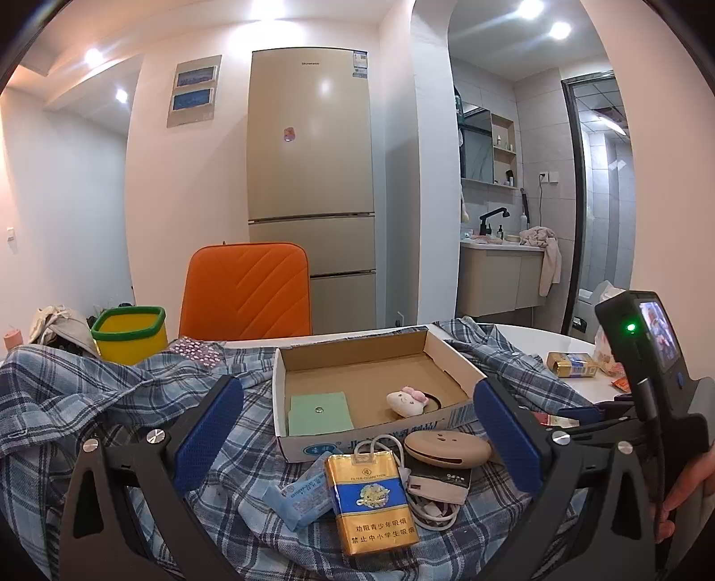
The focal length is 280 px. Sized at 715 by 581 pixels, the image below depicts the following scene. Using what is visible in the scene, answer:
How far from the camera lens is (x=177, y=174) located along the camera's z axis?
1258mm

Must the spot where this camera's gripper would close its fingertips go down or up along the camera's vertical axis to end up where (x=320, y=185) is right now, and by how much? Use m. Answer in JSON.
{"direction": "up", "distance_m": 0.490}

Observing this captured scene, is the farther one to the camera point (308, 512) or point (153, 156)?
point (153, 156)

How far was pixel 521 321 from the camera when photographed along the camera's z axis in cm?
204.6

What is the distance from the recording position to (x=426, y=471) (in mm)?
179

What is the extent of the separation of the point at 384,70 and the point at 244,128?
0.977m

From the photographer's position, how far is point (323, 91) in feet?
3.009

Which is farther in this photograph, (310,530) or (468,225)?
(468,225)

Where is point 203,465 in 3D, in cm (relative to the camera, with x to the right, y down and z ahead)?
(-5.1, 5.6, 6.9)

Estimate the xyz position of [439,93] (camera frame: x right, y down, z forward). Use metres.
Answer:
(0.434, -1.067, 1.092)

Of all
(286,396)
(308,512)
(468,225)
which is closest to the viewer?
(308,512)

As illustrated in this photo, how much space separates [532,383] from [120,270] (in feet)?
11.395

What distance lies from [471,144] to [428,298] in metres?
1.218

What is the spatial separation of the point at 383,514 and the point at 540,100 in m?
2.589

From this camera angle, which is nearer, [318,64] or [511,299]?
[318,64]

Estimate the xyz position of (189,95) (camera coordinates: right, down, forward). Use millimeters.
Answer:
(-1037, -1259, 1111)

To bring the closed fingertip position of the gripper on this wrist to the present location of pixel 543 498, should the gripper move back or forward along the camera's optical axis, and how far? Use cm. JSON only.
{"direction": "back", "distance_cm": 9.0}

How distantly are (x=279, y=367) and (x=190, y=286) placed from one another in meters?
0.418

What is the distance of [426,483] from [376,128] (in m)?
1.802

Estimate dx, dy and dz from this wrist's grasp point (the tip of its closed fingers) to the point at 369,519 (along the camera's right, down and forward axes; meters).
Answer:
(0.009, 0.120, 0.016)

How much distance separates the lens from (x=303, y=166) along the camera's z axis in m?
0.999

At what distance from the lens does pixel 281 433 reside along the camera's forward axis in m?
0.233

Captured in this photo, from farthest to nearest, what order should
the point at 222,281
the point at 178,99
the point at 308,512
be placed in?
1. the point at 178,99
2. the point at 222,281
3. the point at 308,512

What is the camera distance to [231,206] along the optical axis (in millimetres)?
1406

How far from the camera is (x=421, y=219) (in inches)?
49.63

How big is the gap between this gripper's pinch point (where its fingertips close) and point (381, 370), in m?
0.281

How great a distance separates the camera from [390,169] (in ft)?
4.940
